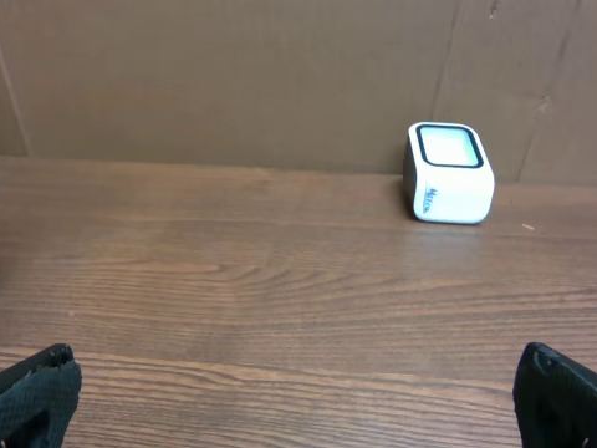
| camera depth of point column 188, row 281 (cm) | 38 |
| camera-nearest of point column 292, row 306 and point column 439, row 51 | point column 292, row 306 |
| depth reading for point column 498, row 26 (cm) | 53 |
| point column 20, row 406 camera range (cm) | 7 |
